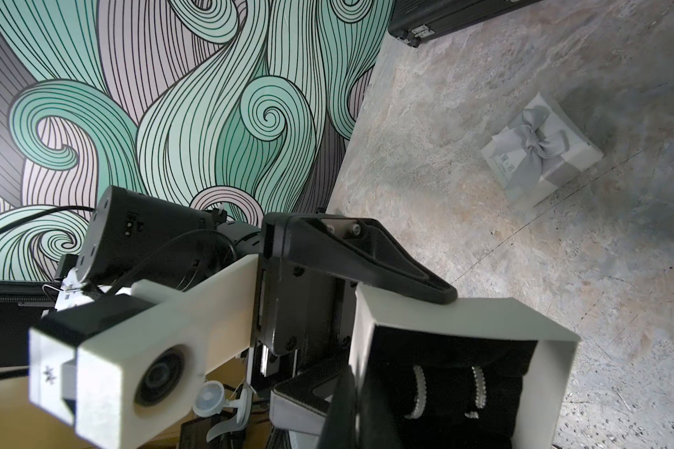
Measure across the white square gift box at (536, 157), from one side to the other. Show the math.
True size ≈ 7.1 cm
Edge pixels: (508, 125), (562, 185)
Size in the image = sqrt((562 - 508)^2 + (185 - 125)^2) = 81 px
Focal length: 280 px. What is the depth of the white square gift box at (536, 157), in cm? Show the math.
Depth = focal length * true size / size in the image = 280 * 7.1 / 81 = 24.5 cm
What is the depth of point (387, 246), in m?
0.156
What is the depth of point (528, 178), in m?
0.247
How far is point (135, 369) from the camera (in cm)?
8.3
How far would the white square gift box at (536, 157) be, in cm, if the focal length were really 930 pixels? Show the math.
Depth = focal length * true size / size in the image = 930 * 7.1 / 81 = 81.5 cm
